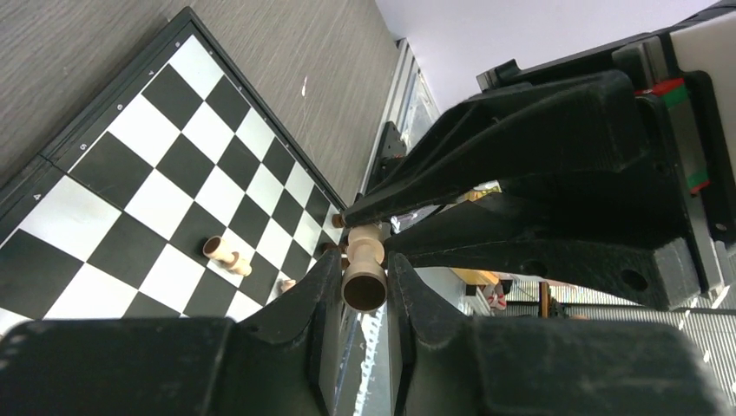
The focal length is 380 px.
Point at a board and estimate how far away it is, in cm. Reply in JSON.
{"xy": [174, 168], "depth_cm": 26.4}
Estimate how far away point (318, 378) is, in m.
0.06
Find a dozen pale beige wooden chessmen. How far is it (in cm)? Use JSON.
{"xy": [215, 249], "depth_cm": 27.3}
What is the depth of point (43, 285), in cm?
19.5
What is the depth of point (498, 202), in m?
0.17
